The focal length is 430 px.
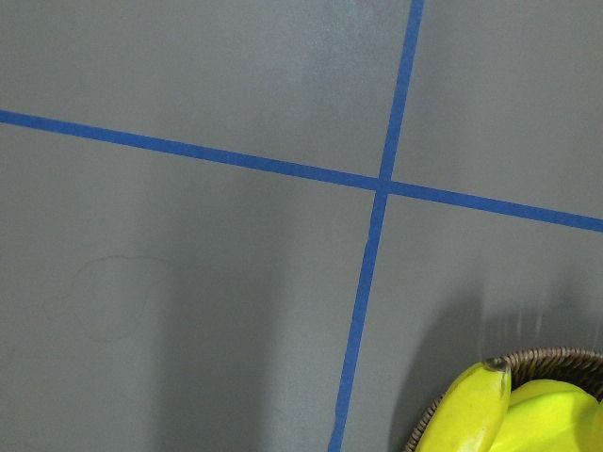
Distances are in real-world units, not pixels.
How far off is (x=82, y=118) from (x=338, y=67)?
0.689 feet

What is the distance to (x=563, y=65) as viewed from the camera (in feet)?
1.131

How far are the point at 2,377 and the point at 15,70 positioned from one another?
0.813 feet

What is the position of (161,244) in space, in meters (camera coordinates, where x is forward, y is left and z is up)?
(0.346, 0.112, -0.016)

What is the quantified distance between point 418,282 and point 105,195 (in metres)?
0.258

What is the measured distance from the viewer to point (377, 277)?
343mm

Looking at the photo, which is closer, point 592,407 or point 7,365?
point 592,407

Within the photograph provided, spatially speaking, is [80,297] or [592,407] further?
[80,297]

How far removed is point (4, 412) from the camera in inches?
13.55

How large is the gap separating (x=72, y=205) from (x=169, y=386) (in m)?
0.164

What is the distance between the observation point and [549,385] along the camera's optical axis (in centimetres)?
29.8

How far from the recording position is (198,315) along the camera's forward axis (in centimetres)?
34.4

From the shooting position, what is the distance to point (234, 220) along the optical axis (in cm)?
34.6

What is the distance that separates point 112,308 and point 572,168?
1.250 ft

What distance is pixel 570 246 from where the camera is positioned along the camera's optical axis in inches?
13.45

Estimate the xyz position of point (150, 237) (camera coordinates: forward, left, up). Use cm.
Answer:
(34.6, 12.1, -1.1)

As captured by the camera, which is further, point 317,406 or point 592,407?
point 317,406

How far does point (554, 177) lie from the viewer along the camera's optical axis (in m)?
0.343

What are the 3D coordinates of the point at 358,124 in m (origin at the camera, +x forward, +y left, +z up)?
(0.346, -0.045, 0.080)

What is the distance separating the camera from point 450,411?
0.274m

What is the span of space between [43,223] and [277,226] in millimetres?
187
